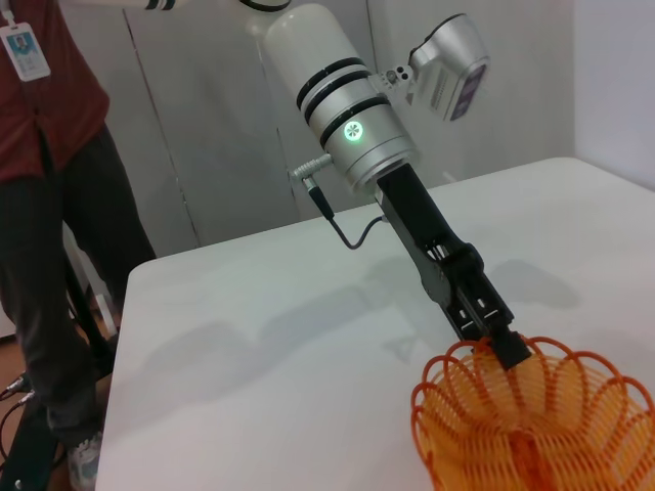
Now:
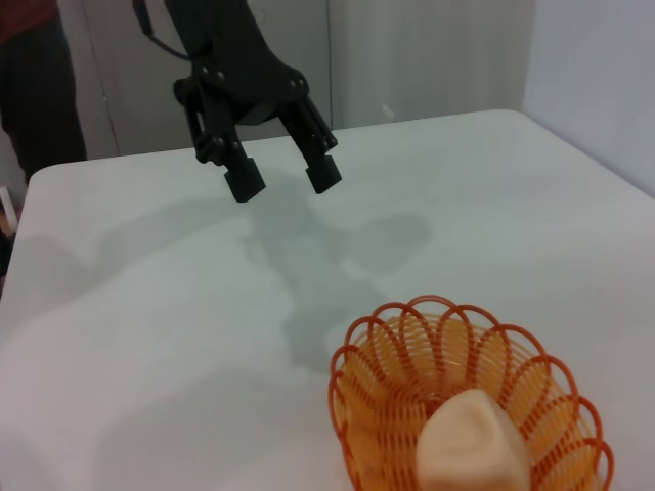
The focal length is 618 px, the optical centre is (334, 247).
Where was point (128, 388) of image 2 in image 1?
[230, 446]
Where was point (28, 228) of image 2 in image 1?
[130, 316]
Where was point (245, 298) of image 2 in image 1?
[327, 356]
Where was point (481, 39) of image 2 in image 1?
[528, 96]
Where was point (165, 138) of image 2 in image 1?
[240, 230]
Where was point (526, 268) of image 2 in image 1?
[598, 302]
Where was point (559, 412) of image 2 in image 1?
[639, 429]
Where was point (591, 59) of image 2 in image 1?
[635, 98]
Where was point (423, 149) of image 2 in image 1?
[482, 204]
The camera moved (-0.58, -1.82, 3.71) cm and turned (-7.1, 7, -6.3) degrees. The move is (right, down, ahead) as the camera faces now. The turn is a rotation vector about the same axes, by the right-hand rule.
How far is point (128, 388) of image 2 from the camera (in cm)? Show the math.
Same point in image 1: (230, 446)
Lens distortion: small
Corrected for the turn = (230, 446) rotated by (7.1, -7, 6.3) degrees = (138, 352)
Shift in y = 352 − 388 = -36 px
Pixels from centre = 352 − 247 = 105 px
Depth = (focal length × move down − pixels from centre × move ahead) / shift = (618 × (-1.82) − 105 × 3.71) / (-36) = (-1124.76 − 389.55) / (-36) = -1514.31 / (-36) = 42.1 cm
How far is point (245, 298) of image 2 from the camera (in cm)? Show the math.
Same point in image 1: (327, 356)
Lens distortion: small
Corrected for the turn = (327, 356) rotated by (7.1, -7, 6.3) degrees = (244, 274)
Shift in y = 274 − 298 = -24 px
Pixels from centre = 274 − 247 = 27 px
Depth = (focal length × move down − pixels from centre × move ahead) / shift = (618 × (-1.82) − 27 × 3.71) / (-24) = (-1124.76 − 100.17) / (-24) = -1224.93 / (-24) = 51.0 cm
